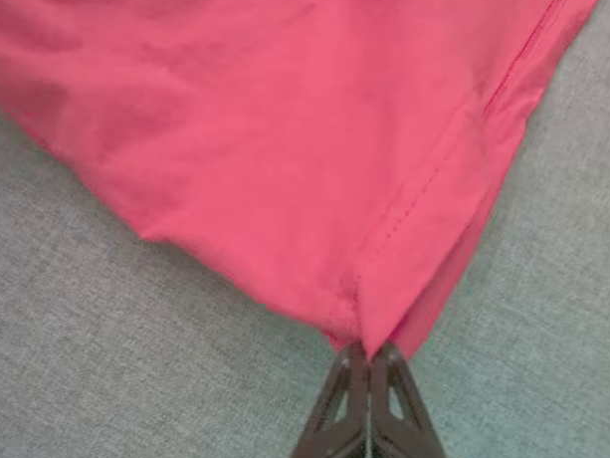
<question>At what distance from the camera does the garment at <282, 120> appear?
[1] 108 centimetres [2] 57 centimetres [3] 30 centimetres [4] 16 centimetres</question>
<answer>[4] 16 centimetres</answer>
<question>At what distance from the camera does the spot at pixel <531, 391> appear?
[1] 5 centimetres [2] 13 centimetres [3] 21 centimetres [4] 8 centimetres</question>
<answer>[2] 13 centimetres</answer>
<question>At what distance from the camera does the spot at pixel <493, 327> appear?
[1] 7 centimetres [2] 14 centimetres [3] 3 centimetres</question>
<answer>[2] 14 centimetres</answer>
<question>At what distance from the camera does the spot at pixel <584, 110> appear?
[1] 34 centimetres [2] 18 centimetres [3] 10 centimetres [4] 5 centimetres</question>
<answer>[2] 18 centimetres</answer>
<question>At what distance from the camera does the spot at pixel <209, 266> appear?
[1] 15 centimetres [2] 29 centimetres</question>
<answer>[1] 15 centimetres</answer>
